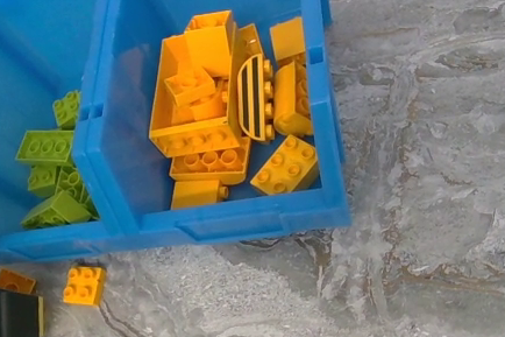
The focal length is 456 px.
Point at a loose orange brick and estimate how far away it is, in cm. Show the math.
Pixel: (84, 284)
Edge pixels: (83, 304), (86, 266)
Size in pixels = √((86 − 83)² + (304 − 266)²) = 38 px
Actual size ≈ 3.2 cm
Depth = focal length × actual size / size in pixels = 456 × 3.2 / 38 = 38.4 cm
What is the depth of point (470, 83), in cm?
32.5
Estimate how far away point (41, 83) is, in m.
0.470
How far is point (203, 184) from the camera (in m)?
0.359
